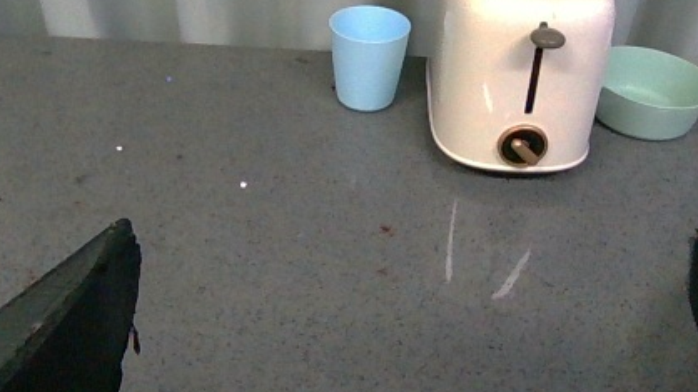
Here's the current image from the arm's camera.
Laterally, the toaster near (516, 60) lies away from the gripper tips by 5 in right.
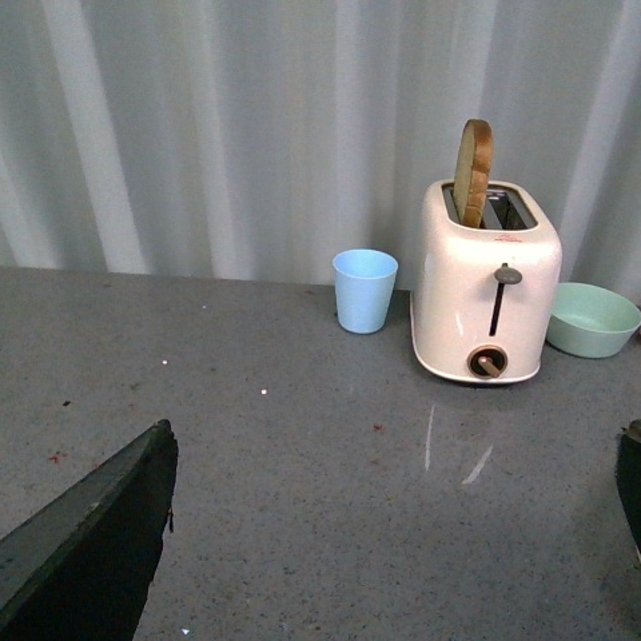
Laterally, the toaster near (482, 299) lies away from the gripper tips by 5 in right.
